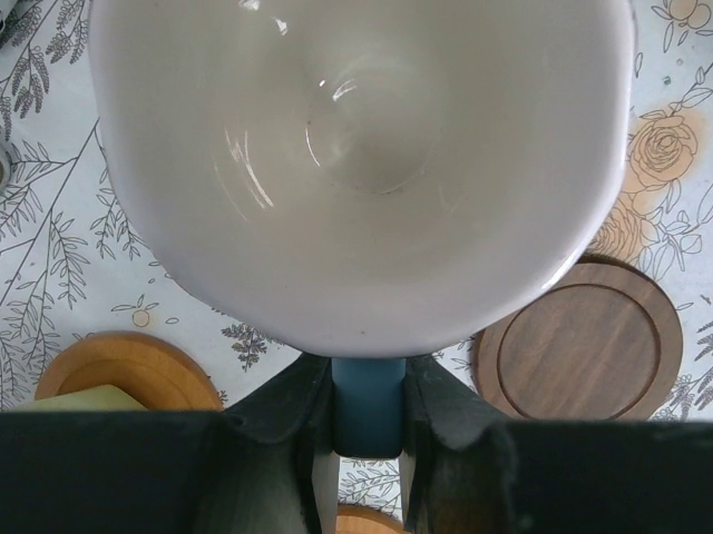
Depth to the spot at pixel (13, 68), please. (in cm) 19.8 cm
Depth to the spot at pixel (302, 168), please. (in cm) 9.7 cm
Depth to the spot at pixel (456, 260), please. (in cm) 8.2 cm
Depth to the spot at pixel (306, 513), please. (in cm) 6.3 cm
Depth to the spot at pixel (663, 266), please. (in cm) 19.6 cm
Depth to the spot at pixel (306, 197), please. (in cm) 9.4 cm
